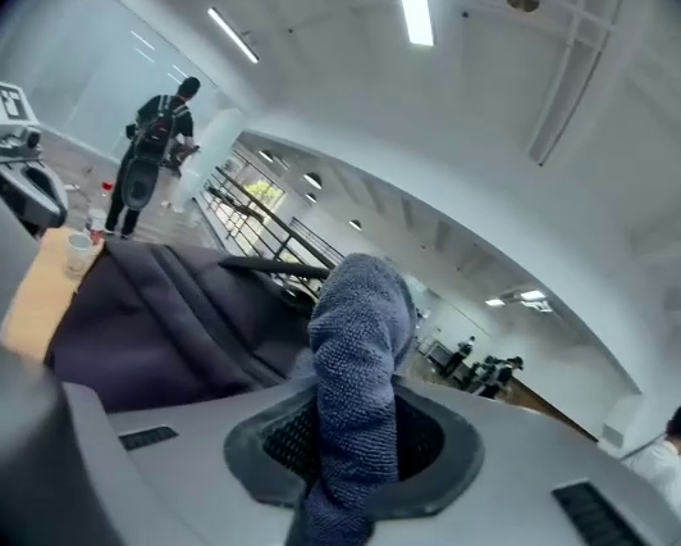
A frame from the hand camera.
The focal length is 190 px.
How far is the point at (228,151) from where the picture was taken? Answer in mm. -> 3976 mm.
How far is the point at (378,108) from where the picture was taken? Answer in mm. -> 2407 mm.
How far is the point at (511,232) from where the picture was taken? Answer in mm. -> 1518 mm.
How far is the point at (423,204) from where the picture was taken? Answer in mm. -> 2003 mm.
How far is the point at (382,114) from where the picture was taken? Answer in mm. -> 2366 mm.
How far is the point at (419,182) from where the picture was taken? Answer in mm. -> 2016 mm.
